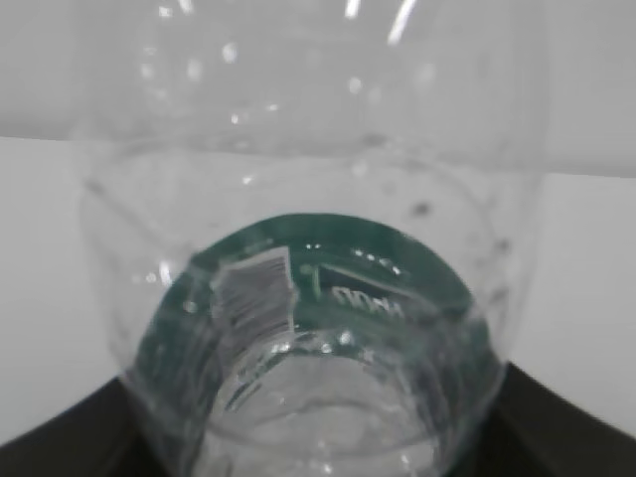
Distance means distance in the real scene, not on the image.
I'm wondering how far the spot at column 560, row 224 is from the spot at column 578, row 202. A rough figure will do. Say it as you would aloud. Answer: Three centimetres
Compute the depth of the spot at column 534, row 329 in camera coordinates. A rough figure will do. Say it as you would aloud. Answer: Twenty-one centimetres
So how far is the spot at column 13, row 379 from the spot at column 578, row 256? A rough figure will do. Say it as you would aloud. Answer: Twenty-seven centimetres
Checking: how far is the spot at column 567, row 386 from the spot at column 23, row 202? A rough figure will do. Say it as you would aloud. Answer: Thirty-one centimetres
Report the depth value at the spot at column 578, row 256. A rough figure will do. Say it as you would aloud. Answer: Twenty-five centimetres
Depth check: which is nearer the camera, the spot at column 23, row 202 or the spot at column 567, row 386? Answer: The spot at column 567, row 386
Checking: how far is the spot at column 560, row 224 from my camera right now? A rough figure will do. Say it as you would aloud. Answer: Twenty-seven centimetres
